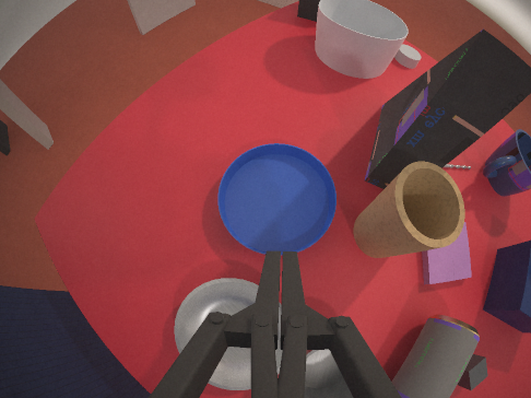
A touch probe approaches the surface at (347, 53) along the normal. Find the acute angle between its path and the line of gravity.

85 degrees.

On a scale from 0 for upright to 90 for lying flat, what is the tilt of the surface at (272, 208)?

90 degrees.

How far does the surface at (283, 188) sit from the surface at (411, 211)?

0.108 metres.

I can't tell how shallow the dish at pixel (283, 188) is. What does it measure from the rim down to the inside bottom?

0.013 metres.

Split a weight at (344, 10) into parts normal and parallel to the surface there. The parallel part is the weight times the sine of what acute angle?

86 degrees.

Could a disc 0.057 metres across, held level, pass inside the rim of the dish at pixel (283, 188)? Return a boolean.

True

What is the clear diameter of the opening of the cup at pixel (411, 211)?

0.044 metres.

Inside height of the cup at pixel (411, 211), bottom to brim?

0.075 metres.

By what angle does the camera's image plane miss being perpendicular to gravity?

19 degrees.

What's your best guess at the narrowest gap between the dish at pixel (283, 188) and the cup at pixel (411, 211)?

0.021 metres.

